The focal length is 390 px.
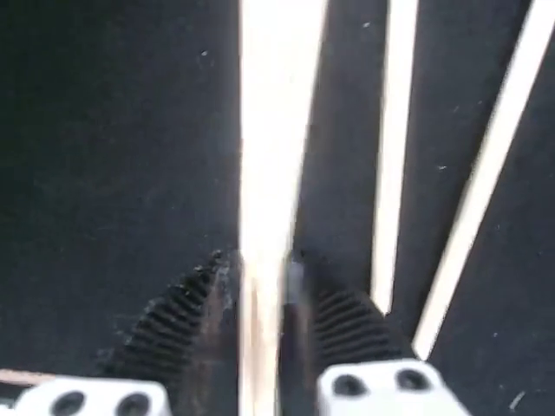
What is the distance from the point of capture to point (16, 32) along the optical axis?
9.3cm

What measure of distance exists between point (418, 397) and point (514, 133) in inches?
3.05

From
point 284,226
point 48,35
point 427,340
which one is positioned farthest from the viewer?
point 427,340

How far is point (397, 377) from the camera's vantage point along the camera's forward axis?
76 mm

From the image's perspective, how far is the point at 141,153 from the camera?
10.7 cm

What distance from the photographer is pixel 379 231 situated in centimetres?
12.0

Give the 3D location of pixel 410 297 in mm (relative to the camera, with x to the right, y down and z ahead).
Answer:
(46, 32, 131)

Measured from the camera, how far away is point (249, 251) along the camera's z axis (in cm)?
11.9

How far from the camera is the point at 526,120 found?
0.354 feet

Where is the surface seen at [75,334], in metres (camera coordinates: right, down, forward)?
(-0.065, 0.044, 0.130)

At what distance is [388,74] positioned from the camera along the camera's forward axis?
4.03 inches

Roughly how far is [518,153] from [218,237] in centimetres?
8.9

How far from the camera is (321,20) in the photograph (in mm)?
96

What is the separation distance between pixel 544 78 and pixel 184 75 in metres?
0.09

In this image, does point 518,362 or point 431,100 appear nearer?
point 431,100

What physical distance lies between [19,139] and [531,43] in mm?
134

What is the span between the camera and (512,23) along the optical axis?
0.10m

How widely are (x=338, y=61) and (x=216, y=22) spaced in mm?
32

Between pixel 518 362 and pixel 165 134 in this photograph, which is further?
pixel 518 362

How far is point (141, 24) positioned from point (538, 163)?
0.11 metres

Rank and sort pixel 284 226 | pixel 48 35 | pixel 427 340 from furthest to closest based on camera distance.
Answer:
pixel 427 340 > pixel 284 226 > pixel 48 35

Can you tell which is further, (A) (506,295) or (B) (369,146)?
(A) (506,295)

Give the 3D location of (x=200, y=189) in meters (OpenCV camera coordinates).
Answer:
(-0.021, -0.004, 0.113)
